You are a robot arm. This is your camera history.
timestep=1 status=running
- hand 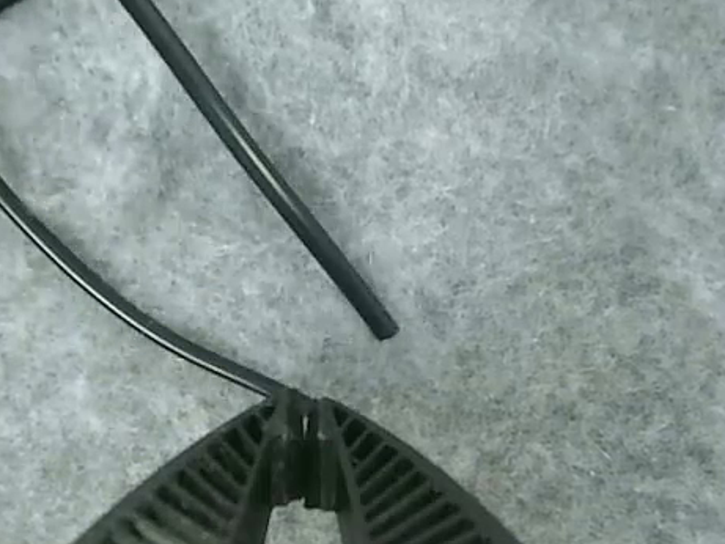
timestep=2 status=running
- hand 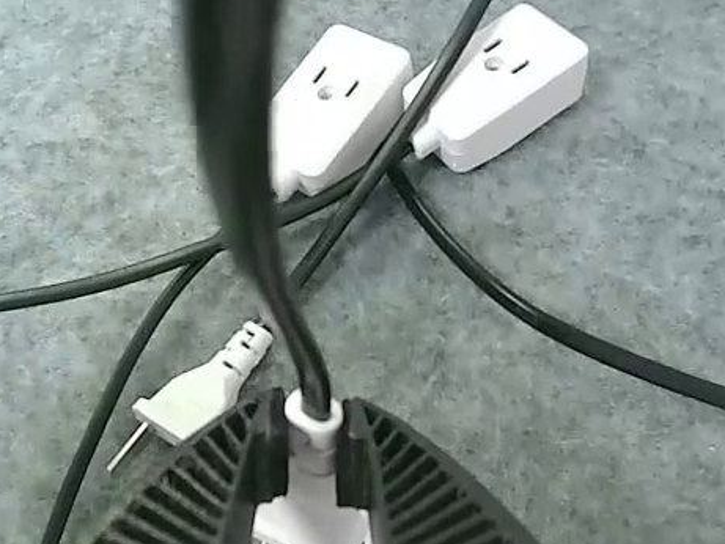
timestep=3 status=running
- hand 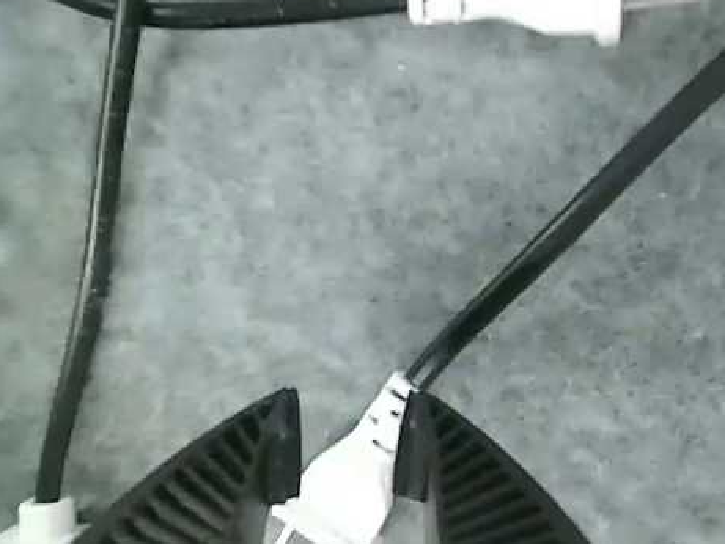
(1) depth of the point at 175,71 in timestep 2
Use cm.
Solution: I'd say 29.5 cm.
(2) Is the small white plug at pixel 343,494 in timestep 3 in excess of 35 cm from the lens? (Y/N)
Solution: N.
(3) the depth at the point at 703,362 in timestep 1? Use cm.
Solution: 16.0 cm.
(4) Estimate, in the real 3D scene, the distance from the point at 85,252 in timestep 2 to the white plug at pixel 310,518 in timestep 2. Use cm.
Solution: About 16.7 cm.
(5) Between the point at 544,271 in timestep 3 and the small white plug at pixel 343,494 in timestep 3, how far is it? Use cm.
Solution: About 6.6 cm, straight-line.
